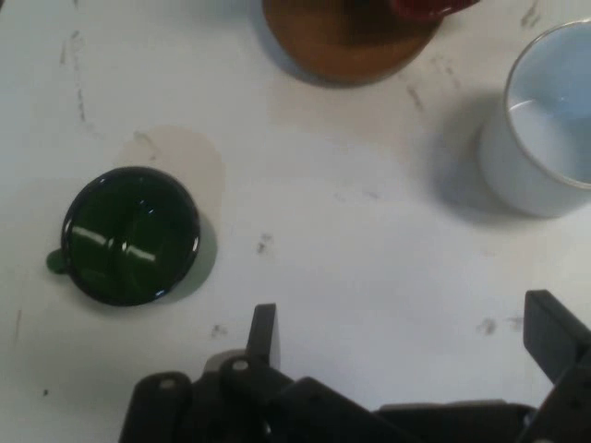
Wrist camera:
Q: The arm nudges the white mug directly toward the green cup. In which image direction does the white mug move, right or left?
A: left
Q: For someone standing across from the camera and looking straight back at it, is the green cup to the right or left of the white mug?
A: right
Q: Sweeping your gaze down the frame from its upper edge, which would you notice first, the white mug or the green cup?
A: the white mug
